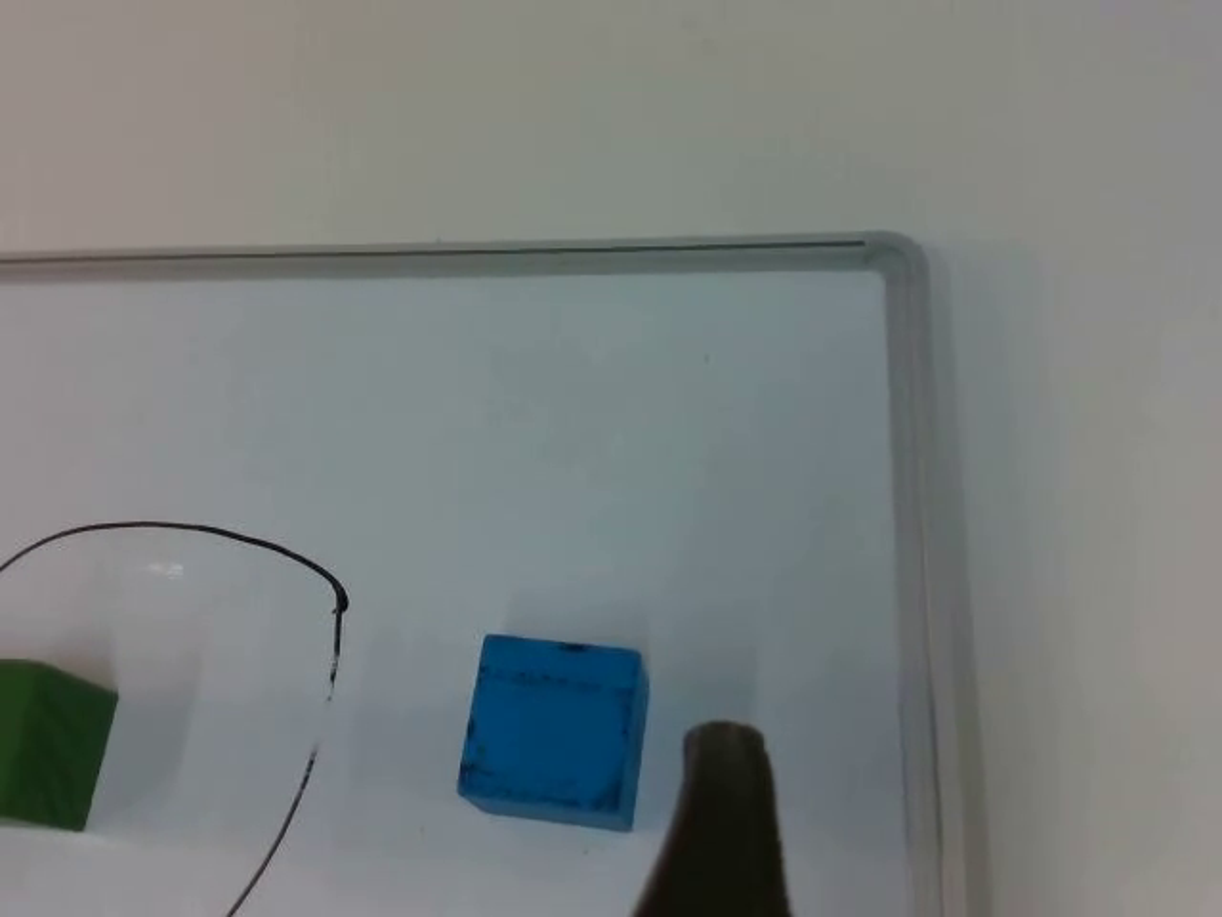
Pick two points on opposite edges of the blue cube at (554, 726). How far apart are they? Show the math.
True size ≈ 5.3 cm
Edges: (543, 817), (565, 643)
Size in pixels = √((565 - 543)² + (817 - 643)²) = 175 px
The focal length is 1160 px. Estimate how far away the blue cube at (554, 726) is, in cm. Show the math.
Depth = focal length × true size / size in pixels = 1160 × 5.3 / 175 = 35.1 cm
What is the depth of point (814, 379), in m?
0.449
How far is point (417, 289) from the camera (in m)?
0.488
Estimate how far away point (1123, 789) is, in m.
0.377
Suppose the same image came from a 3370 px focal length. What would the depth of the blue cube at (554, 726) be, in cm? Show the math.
Depth = focal length × true size / size in pixels = 3370 × 5.3 / 175 = 102.1 cm
